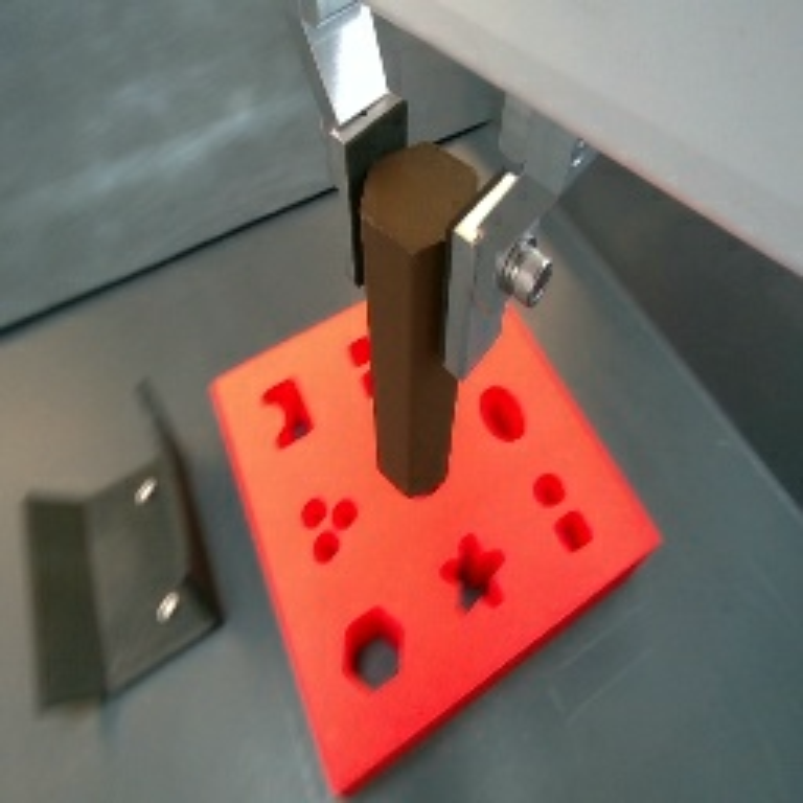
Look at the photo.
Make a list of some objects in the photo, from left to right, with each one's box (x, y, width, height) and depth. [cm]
1. black metal bracket: [25, 383, 198, 323], 34.8 cm
2. red shape sorting board: [213, 304, 446, 490], 29.4 cm

